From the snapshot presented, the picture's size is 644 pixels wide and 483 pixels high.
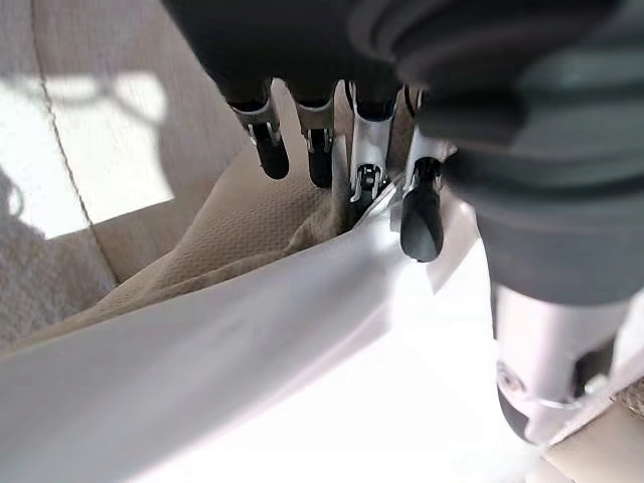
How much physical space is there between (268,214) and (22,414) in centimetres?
10.9

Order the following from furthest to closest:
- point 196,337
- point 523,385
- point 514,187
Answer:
point 196,337 > point 523,385 > point 514,187

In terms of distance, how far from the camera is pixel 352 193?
0.137 m

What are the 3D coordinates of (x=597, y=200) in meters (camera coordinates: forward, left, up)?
(0.051, -0.043, 0.010)

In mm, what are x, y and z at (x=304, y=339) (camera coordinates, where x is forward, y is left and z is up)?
(124, 10, -32)

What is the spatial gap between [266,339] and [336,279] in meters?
0.036

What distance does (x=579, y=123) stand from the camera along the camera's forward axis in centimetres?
4.5

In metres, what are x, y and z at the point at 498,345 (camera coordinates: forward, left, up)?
(0.090, -0.048, -0.024)

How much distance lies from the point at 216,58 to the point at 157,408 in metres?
0.112

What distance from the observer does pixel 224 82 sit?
83 millimetres

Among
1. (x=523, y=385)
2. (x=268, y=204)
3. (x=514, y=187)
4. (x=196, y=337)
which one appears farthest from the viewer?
(x=268, y=204)

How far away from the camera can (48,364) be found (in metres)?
0.103

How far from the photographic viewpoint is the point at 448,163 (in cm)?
6.8

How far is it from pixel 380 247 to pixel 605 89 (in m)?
0.090

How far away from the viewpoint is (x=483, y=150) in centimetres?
5.6

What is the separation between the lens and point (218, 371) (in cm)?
11.8

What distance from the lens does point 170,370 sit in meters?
0.113

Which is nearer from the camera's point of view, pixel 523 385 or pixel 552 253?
pixel 552 253

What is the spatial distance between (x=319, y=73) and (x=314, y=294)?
0.252ft

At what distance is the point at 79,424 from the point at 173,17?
0.402 ft

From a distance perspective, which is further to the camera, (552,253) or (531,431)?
(531,431)

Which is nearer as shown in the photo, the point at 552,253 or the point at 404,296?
the point at 552,253

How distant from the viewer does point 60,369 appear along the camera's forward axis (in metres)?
0.104
